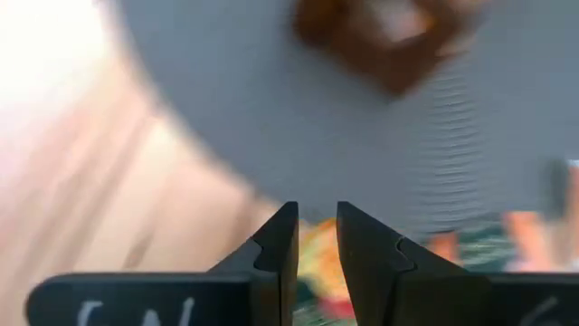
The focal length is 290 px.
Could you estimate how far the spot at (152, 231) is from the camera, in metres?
I'd say 0.132m.
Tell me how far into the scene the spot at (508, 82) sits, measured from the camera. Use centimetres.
I'd estimate 19.0cm.
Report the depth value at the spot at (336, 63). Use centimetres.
Depth: 16.8cm.
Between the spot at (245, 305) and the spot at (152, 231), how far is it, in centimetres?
Best guess: 11.3cm.
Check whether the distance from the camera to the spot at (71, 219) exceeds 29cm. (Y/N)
N.
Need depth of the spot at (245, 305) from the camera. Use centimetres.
Depth: 3.5cm.
